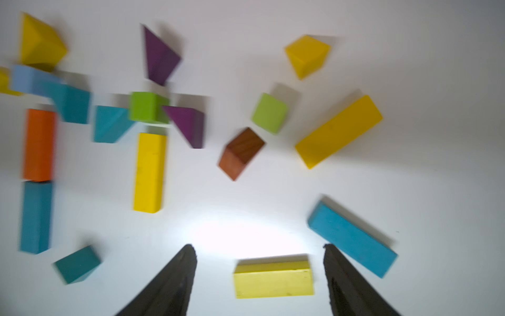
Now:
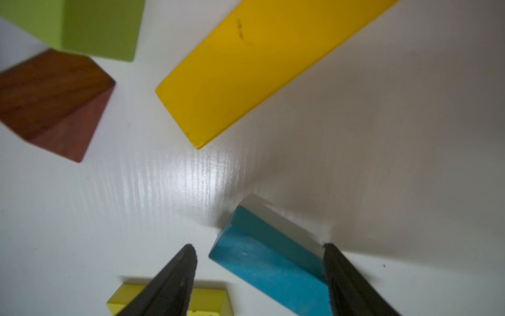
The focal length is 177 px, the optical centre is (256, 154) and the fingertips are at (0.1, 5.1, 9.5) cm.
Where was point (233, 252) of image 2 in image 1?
[322, 220]
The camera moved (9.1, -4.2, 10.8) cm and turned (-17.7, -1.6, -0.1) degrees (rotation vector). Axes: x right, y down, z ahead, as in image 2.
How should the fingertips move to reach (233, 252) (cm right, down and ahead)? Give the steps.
Same point in image 1: (322, 220)
Lens distortion: small
With the camera's turn undone = (322, 220) rotated by (17.7, 1.6, 0.1) degrees = (323, 163)
Shift in x = 323 - 233 = 90 px
Pixels from centre = 323 - 256 = 67 px
Depth = (focal length · move right - pixels from centre · move ahead) / shift = (177 · 9.1 - 67 · 10.8) / 90 = (1610.7 - 723.6) / 90 = 887.1 / 90 = 9.9 cm
Right of the camera ≈ -1.3 cm
Down from the camera ≈ 5.1 cm
From the fingertips = (right, down, depth) - fingertips = (-1.3, 5.1, 9.9) - (0.1, 5.1, 9.5) = (-1.4, 0.0, 0.4) cm
Would closing now pinch that exact spot? yes
